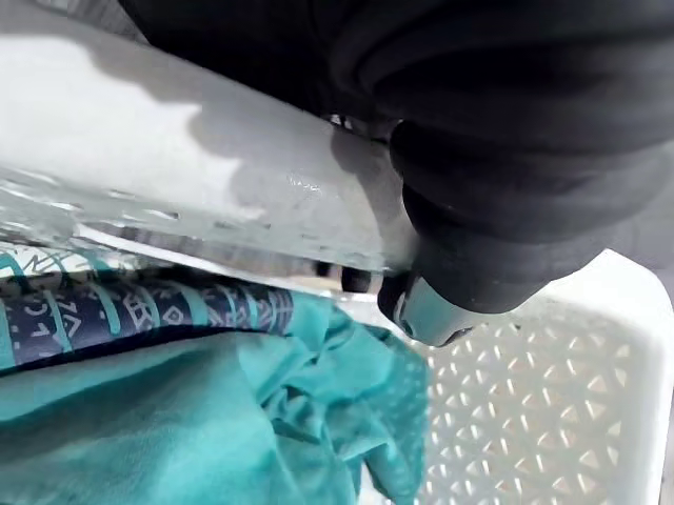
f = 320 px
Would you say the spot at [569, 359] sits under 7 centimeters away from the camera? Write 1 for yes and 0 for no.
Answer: 0
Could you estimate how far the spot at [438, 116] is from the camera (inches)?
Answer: approximately 2.0 inches
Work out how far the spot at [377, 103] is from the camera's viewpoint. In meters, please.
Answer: approximately 0.062 meters
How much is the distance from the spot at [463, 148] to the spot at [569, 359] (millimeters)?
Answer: approximately 126 millimeters
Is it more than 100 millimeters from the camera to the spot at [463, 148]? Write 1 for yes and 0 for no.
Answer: 0
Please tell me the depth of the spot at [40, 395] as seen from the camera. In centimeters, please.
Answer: approximately 8.5 centimeters
